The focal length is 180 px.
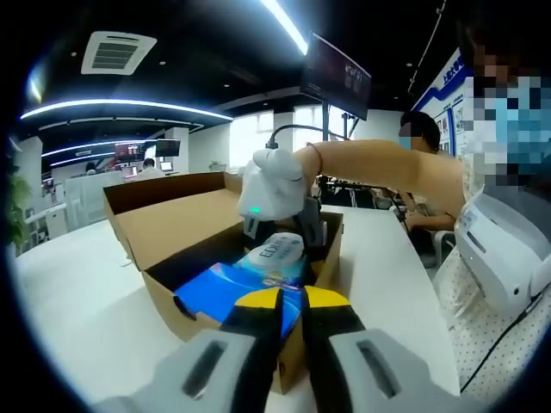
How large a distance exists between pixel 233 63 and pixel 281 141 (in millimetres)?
2444

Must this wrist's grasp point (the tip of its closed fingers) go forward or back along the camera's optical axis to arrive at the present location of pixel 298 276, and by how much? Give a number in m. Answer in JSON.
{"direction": "forward", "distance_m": 0.081}

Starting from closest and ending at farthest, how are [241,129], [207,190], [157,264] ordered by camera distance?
[157,264] → [207,190] → [241,129]

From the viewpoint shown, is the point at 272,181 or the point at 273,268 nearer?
the point at 272,181

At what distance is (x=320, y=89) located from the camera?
709mm

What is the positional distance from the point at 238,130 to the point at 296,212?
553.2cm

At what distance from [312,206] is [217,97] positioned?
14.849 ft

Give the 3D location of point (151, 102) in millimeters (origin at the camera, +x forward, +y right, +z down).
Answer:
(2552, -2959, -2311)

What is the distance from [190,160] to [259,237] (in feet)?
20.824

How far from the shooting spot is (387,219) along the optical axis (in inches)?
24.20

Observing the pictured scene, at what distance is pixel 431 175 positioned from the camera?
0.228 metres

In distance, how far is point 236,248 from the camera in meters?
0.270

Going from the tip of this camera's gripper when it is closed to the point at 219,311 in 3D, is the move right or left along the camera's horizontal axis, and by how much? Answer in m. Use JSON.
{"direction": "left", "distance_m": 0.057}

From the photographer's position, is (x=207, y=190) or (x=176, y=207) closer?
(x=176, y=207)

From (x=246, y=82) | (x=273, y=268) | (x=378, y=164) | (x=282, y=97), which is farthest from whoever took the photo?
(x=282, y=97)

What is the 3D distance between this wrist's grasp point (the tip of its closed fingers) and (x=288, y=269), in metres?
0.095

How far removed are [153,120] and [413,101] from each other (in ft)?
21.589

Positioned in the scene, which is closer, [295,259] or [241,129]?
[295,259]

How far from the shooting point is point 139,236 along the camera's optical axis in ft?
0.547

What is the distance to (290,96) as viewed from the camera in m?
3.787

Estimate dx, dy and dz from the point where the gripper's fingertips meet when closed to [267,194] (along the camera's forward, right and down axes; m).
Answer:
(0.053, -0.018, -0.065)

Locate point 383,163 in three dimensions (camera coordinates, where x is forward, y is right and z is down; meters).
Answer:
(0.245, 0.147, -0.071)

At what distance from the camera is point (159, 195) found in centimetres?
27.8

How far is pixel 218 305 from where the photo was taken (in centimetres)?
13.8

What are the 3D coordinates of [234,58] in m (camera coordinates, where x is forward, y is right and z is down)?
(2.073, -0.869, -2.438)

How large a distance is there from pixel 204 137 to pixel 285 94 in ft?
10.560

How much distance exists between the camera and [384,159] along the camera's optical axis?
0.243 metres
